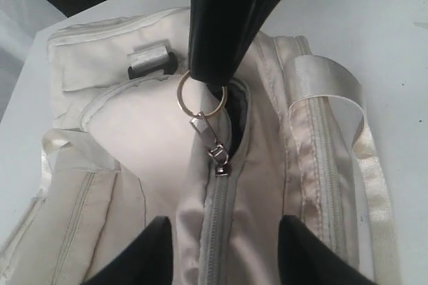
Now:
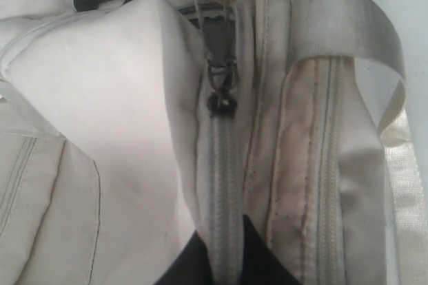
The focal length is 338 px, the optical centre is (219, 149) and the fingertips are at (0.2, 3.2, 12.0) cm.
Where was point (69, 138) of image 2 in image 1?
[127, 167]
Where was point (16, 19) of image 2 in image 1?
[89, 89]
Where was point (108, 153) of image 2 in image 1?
[156, 177]
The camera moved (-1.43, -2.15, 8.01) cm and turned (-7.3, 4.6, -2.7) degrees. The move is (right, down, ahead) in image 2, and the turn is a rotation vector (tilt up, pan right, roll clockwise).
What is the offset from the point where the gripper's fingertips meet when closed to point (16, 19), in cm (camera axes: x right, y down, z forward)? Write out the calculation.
Match in image 1: (89, 89)
Lens distortion: small
Corrected for the turn = (89, 89) rotated by (7.3, -4.6, 2.7) degrees = (56, 33)
Shift in x = 56 - 16 = 40 px
Pixels from centre = 56 - 219 = -163 px
Depth = (focal length · move right - pixels from centre · move ahead) / shift = (338 · (-1.43) - (-163) · 8.01) / 40 = (-483.34 - (-1305.63)) / 40 = 822.29 / 40 = 20.6 cm
Right of the camera = (x - centre x) · depth / focal length = (16 - 219) · 20.6 / 338 = -12.4 cm
Down from the camera = (y - centre y) · depth / focal length = (19 - 149) · 20.6 / 338 = -7.9 cm
From the fingertips = (right, down, depth) - fingertips = (-12.4, -7.9, 20.6) - (0.2, 3.2, 12.0) = (-12.6, -11.1, 8.6) cm
Would closing now pinch that exact spot? no
